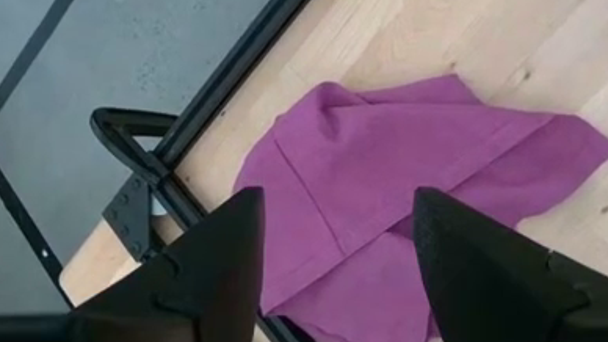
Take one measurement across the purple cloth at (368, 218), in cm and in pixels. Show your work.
Real size ≈ 21.7 cm
Opposite edges: (281, 314), (477, 101)
Size in the image = √((477 - 281)² + (314 - 101)²) = 289 px
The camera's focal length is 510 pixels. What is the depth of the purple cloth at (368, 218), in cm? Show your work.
Depth = focal length × real size / size in the image = 510 × 21.7 / 289 = 38.3 cm
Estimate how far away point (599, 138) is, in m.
0.330
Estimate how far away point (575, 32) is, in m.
0.341
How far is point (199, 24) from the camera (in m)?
1.468
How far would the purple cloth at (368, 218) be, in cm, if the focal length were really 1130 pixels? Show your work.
Depth = focal length × real size / size in the image = 1130 × 21.7 / 289 = 84.8 cm
